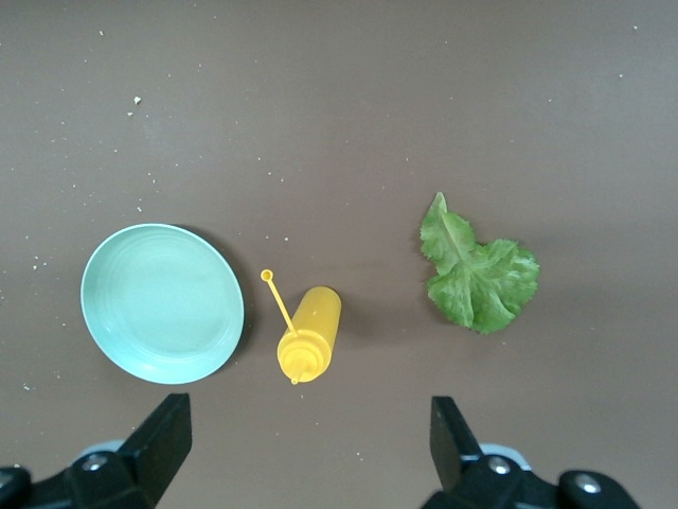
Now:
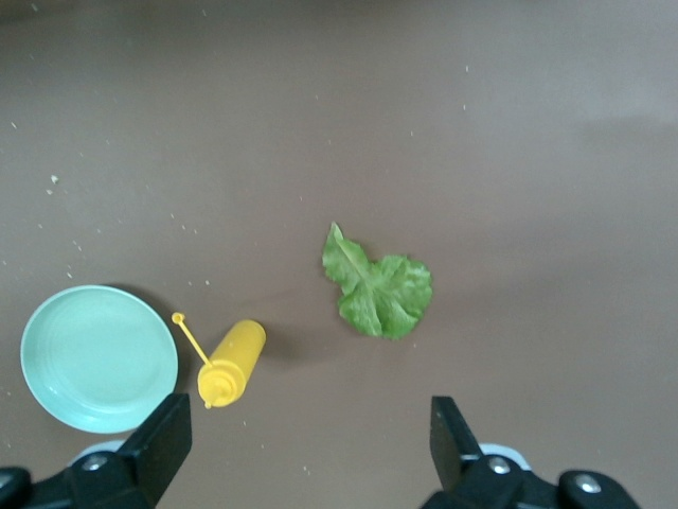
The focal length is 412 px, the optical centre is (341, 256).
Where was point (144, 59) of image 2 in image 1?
out of view
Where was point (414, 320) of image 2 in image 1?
[511, 316]
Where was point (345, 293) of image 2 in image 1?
[440, 274]
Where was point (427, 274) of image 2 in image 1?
[536, 266]
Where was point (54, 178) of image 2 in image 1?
[137, 99]
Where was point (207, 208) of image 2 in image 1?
[299, 155]
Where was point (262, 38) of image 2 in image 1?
out of view
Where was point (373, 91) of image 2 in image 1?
[514, 43]
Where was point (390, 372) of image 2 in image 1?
[470, 368]
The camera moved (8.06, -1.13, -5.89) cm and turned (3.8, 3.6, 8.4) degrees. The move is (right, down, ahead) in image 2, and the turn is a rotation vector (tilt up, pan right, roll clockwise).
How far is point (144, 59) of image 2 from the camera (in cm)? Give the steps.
Match in image 1: out of view, so can't triangulate
Depth ≈ 49.2 cm
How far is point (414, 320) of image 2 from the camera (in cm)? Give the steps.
Match in image 1: (511, 316)
Lens distortion: small
With the camera's turn undone = (511, 316) rotated by (-3.8, -3.6, -8.4) degrees = (492, 319)
Shift in x = 492 - 414 = 78 px
Pixels from centre = 492 - 341 = 151 px
Depth = (focal length × move right - pixels from centre × move ahead) / shift = (412 × 8.06 - 151 × (-5.89)) / 78 = (3320.72 - (-889.39)) / 78 = 4210.11 / 78 = 54.0 cm
